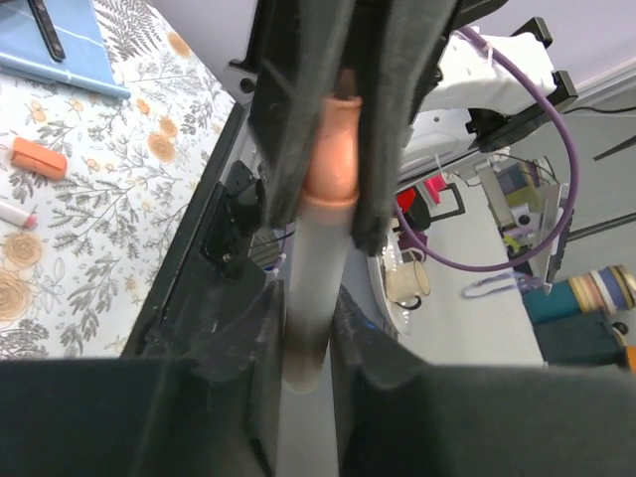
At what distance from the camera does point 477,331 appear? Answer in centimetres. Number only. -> 232.8
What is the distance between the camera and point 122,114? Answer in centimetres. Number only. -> 45.5
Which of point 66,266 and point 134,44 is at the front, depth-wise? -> point 66,266
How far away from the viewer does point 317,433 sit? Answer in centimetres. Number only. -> 53.2
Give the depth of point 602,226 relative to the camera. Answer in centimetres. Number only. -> 251.6
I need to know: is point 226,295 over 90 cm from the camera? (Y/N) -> N.
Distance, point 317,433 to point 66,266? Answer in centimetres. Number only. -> 38.2
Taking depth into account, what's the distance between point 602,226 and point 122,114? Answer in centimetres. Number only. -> 296.5
